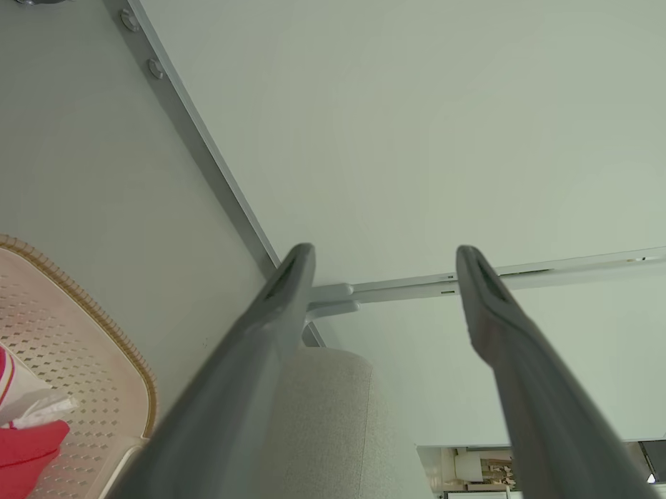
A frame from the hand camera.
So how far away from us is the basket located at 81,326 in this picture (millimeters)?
approximately 381 mm
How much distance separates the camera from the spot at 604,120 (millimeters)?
approximately 528 mm
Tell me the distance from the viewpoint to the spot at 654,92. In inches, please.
approximately 19.0 in
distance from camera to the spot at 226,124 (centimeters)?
approximately 66.5 cm
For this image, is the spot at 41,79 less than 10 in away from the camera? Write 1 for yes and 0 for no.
0
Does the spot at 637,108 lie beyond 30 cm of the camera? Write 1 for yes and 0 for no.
1
